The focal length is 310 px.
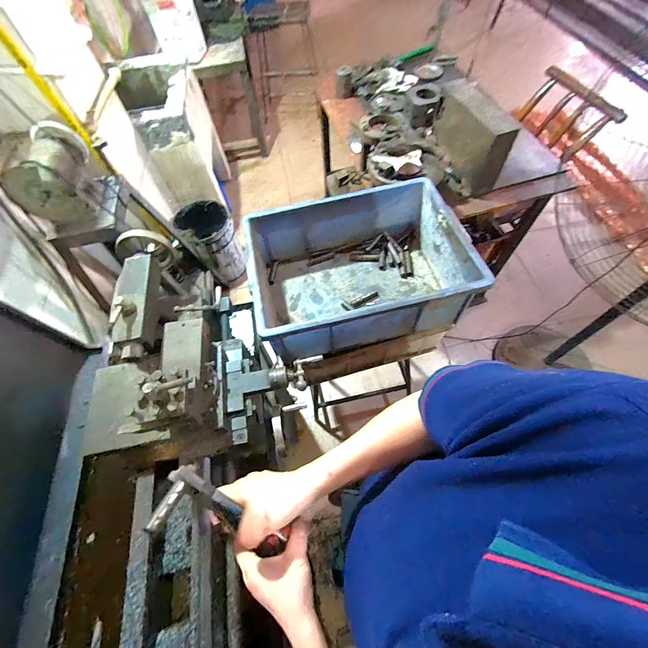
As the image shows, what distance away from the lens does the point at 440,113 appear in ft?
3.48

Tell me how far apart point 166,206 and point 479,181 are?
4.666 ft

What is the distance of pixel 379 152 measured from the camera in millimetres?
936

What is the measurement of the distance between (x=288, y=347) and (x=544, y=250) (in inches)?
62.09

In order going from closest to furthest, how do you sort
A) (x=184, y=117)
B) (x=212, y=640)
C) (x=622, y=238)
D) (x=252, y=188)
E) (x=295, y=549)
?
(x=295, y=549) → (x=212, y=640) → (x=184, y=117) → (x=622, y=238) → (x=252, y=188)

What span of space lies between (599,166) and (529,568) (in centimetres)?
257.4

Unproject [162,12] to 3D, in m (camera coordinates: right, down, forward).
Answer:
(-0.876, -1.687, 1.702)

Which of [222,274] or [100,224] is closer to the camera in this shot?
[100,224]

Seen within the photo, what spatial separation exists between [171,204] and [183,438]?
1580 mm

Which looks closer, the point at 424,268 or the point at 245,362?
the point at 245,362

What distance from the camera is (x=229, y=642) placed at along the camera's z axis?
44.8 cm

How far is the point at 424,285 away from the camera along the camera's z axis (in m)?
0.83

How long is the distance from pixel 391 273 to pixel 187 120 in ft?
4.23

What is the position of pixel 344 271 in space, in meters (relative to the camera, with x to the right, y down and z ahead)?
(0.056, -0.145, 0.861)

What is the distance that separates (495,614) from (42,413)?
88.4 centimetres

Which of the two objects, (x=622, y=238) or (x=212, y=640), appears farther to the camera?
(x=622, y=238)

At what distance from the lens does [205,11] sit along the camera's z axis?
200.1 cm

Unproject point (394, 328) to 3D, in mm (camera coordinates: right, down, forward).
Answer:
(163, 10, 727)

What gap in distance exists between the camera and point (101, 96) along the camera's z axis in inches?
46.32

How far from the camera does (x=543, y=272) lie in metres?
1.68

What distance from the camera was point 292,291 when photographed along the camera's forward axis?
0.85m

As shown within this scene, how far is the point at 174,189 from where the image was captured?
1681mm

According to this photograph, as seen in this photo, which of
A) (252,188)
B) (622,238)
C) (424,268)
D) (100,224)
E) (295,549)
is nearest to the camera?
(295,549)
